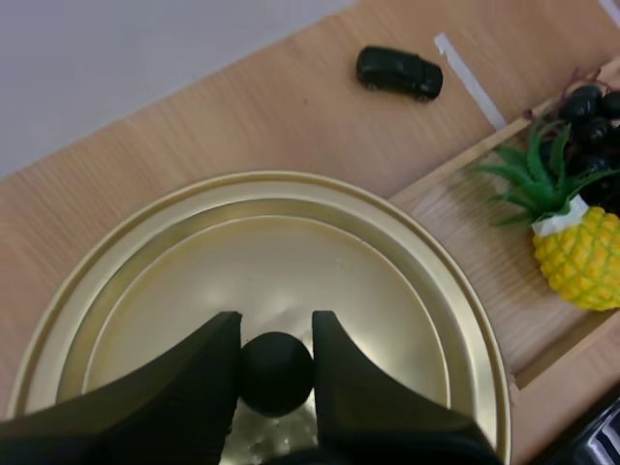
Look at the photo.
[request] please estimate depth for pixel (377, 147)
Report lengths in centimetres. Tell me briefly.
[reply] Seen from the camera, pixel (377, 147) lies at a depth of 28.6 centimetres.
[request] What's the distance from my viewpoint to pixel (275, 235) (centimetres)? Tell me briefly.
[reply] Pixel (275, 235) lies at roughly 19.8 centimetres from the camera.
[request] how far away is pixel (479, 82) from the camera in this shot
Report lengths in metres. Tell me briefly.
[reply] Along the camera's viewing axis, pixel (479, 82) is 0.307 metres out.
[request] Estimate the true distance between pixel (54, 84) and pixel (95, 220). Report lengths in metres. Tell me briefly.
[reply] Between pixel (54, 84) and pixel (95, 220), the distance is 0.101 metres.
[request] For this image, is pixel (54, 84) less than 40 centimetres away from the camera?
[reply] Yes
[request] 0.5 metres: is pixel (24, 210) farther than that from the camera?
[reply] No
